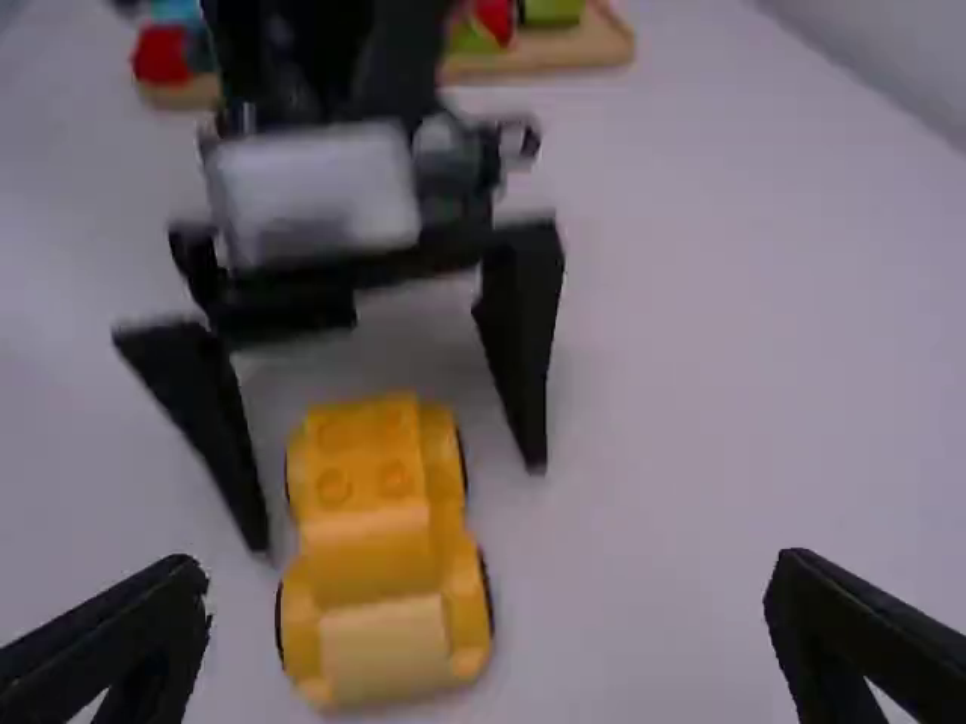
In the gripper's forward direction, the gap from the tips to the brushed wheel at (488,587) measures 65 mm.
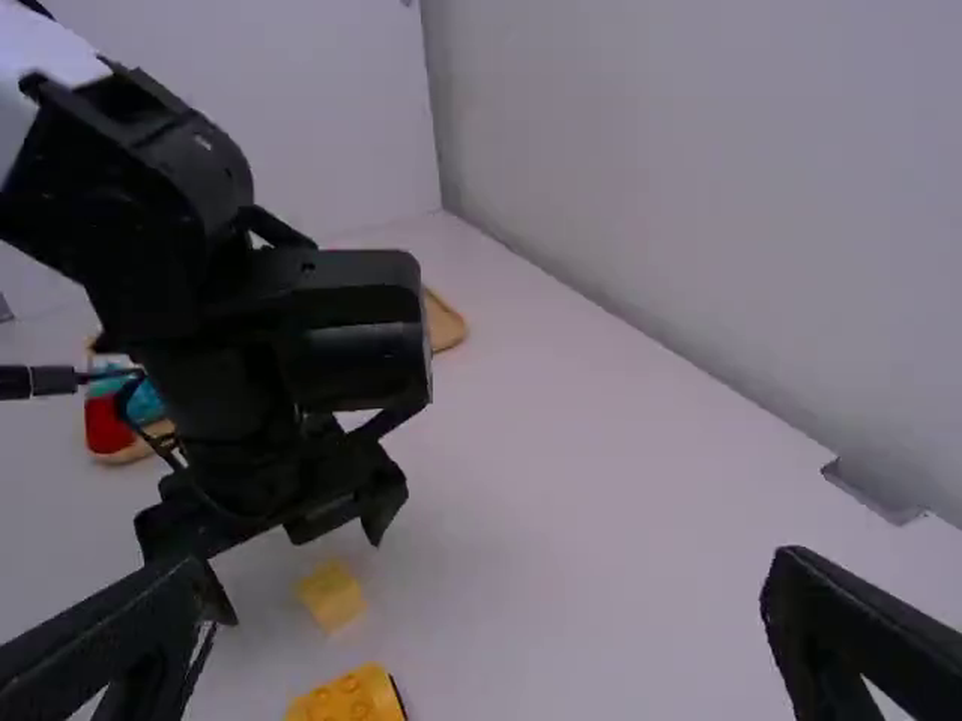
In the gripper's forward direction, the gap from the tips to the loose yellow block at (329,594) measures 200 mm.
